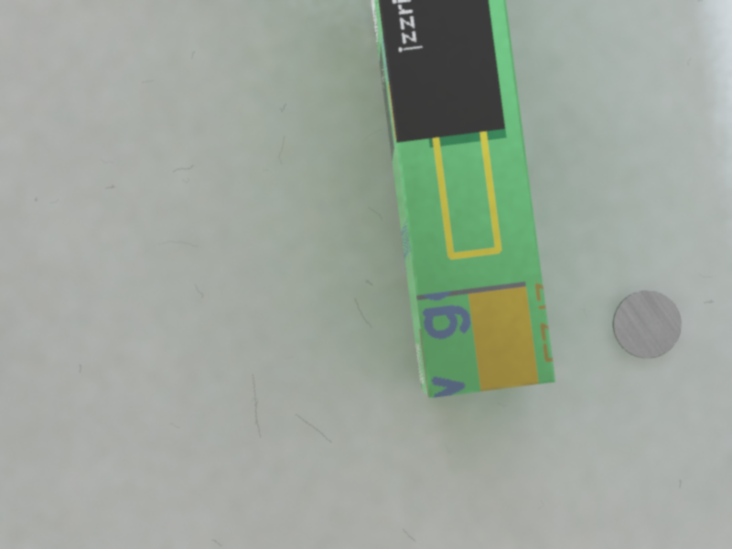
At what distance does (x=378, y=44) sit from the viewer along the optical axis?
618 millimetres

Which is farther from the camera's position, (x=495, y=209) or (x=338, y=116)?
(x=338, y=116)

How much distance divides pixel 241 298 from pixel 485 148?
0.120 metres

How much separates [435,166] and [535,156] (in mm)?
91

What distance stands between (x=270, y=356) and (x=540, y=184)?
10.6cm

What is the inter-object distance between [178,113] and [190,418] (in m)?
0.101

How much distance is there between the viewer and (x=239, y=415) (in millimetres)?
634

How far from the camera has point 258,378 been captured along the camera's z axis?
2.080 feet

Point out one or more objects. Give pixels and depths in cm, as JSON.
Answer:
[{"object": "coin", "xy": [647, 324], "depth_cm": 63.3}]

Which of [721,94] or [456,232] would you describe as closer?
[456,232]

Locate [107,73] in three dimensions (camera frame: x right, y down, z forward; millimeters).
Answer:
(-86, -67, 637)

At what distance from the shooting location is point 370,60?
63.7 cm

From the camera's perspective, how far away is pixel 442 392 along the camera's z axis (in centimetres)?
55.1

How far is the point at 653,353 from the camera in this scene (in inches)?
24.89

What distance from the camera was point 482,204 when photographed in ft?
1.812

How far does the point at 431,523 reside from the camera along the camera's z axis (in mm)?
633

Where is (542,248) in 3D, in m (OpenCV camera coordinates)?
(0.059, -0.009, 0.635)
